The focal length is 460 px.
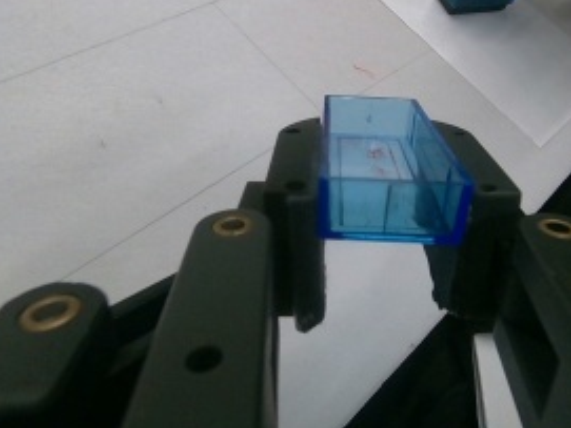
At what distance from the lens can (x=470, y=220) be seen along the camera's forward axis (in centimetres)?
8.6

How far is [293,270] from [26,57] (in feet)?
0.627

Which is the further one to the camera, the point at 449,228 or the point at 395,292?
the point at 395,292

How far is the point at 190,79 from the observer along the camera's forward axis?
0.227 metres

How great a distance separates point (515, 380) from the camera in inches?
2.94

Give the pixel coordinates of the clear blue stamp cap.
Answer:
(388, 165)

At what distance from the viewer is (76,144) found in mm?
201

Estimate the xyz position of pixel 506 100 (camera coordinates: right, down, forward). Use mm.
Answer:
(132, -68, 258)

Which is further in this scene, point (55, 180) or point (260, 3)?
point (260, 3)

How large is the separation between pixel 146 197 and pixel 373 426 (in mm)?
128

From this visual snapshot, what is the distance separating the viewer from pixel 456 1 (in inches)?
10.71

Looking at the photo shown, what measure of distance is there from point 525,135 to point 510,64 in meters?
0.056

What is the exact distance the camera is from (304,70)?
24.2cm

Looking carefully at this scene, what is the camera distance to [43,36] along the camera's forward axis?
0.733 feet

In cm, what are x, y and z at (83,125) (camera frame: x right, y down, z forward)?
(-8.6, -3.8, 20.6)

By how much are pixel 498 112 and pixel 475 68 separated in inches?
1.31

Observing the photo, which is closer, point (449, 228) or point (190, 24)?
point (449, 228)

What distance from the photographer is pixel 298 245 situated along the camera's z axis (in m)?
0.088
